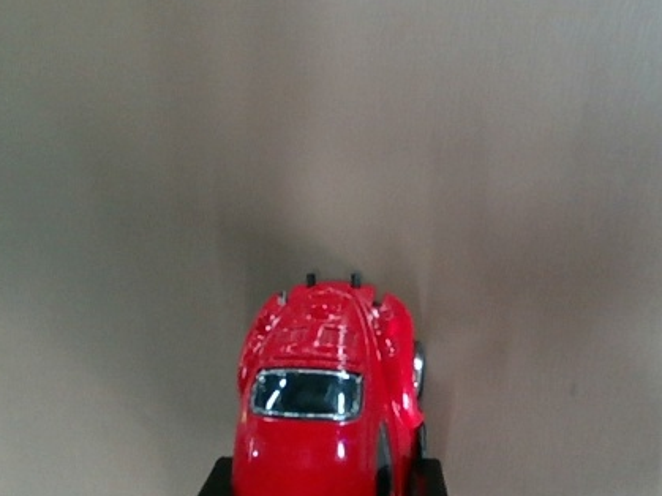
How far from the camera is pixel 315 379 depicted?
129 millimetres

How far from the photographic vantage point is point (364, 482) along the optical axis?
0.127m

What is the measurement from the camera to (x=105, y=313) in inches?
7.56

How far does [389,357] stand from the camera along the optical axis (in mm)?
137

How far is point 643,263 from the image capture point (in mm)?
130

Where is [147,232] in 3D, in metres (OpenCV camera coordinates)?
(-0.053, -0.004, 0.180)

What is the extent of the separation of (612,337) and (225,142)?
0.355 ft

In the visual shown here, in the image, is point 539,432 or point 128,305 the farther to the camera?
point 128,305

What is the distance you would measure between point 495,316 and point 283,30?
0.088 meters

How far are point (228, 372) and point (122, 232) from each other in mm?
52

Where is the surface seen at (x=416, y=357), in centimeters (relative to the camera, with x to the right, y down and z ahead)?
(2.1, 2.7, 15.0)

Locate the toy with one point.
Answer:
(321, 460)

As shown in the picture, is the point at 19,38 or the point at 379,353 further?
the point at 19,38

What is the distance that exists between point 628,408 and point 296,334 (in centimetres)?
7.8

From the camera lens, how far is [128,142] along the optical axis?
17.8 cm

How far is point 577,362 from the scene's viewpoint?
0.458ft

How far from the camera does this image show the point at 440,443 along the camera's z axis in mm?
157

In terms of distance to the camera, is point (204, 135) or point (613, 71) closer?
point (613, 71)
